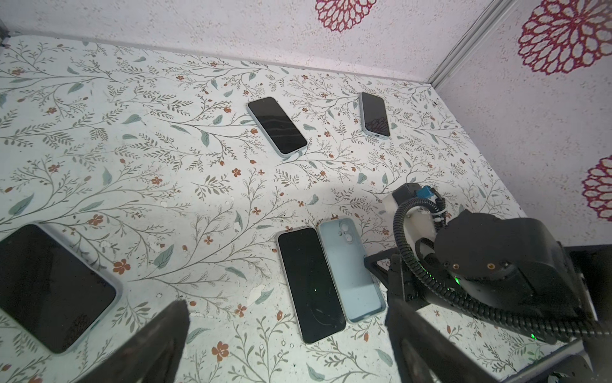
Input: Say the depth of the empty phone case near 351,268. [centimeters] Just the number.
Output: 36
Input: Which is closer: the spot at 466,88, the spot at 274,224?
Output: spot at 274,224
Input: So how far away from us is the table near 149,139 in this picture? [centimeters] Just the number.
Output: 38
Input: Which is the closer of the two, the spot at 285,27 or the spot at 356,291?
Output: spot at 356,291
